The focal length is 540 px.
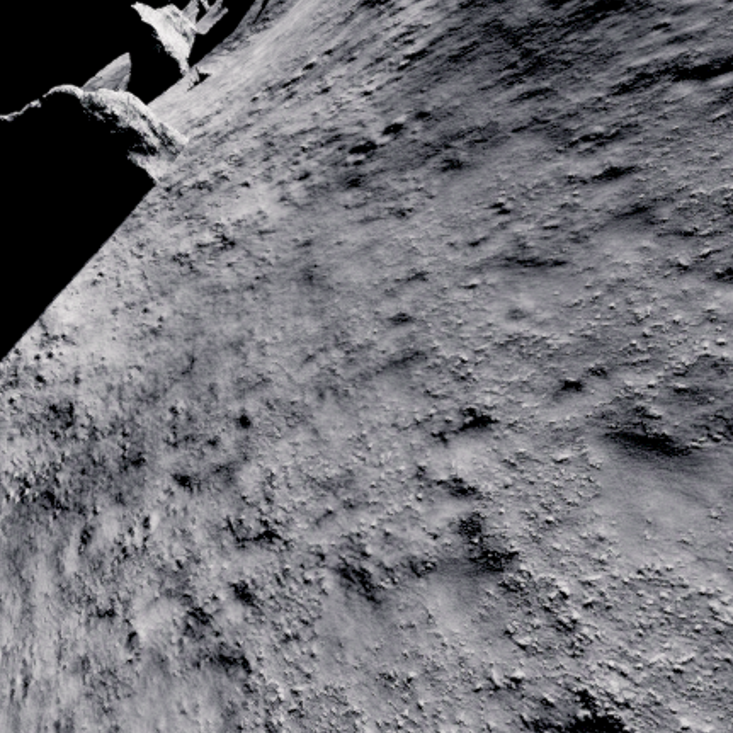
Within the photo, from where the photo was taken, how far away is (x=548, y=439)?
7.29 m

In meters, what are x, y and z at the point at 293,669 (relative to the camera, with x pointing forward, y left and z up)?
(7.19, 1.05, -4.32)

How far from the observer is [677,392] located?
6.69 metres

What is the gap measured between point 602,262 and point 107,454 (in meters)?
12.8

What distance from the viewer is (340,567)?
7.88 meters

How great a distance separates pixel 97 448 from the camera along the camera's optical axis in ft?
49.1

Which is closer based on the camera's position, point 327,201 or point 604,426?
point 604,426

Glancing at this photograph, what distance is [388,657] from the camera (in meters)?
6.55

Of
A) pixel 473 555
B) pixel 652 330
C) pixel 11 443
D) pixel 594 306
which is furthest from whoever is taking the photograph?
pixel 11 443

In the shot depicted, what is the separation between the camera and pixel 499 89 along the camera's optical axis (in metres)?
13.7

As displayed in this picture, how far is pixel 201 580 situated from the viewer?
936cm

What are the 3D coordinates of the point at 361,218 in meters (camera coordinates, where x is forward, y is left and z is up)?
(14.13, 0.20, 3.57)

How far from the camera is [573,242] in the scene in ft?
30.3

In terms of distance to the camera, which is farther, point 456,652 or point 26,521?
point 26,521

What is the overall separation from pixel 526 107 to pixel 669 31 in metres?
2.57

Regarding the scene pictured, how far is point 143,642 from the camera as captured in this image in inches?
361

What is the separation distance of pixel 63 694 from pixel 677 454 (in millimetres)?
11184

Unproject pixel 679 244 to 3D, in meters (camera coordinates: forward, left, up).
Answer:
(8.00, -4.17, 1.58)

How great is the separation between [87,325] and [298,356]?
13.4 metres

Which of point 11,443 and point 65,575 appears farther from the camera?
point 11,443

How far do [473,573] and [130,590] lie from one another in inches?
294

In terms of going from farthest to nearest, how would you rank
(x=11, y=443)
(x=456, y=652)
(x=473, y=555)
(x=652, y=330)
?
1. (x=11, y=443)
2. (x=652, y=330)
3. (x=473, y=555)
4. (x=456, y=652)

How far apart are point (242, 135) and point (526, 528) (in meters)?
23.2
